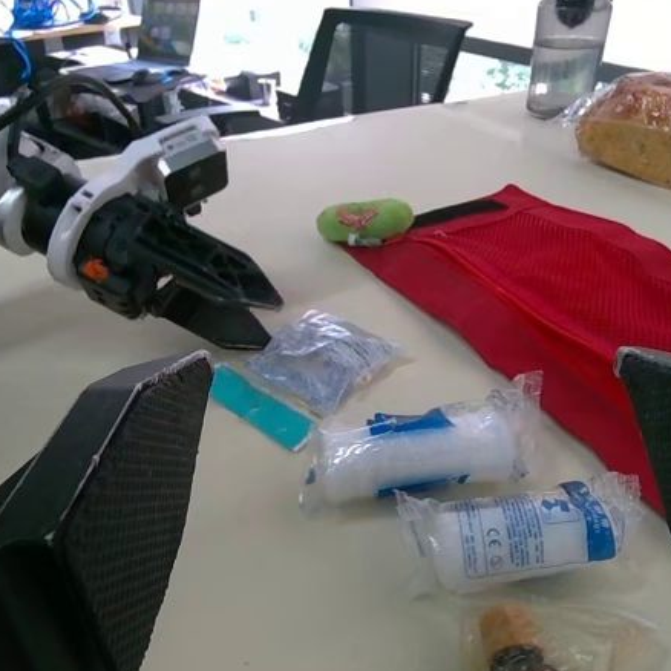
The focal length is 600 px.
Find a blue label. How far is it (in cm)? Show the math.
Location: (601, 544)
Edges: (577, 481), (606, 558)
Size in the image = √((606 - 577)² + (558 - 481)²) = 82 px
Real size ≈ 3.1 cm
Depth = focal length · real size / size in the image = 600 · 3.1 / 82 = 22.7 cm
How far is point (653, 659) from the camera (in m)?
0.204
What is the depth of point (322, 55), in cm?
121.3
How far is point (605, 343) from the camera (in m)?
0.328
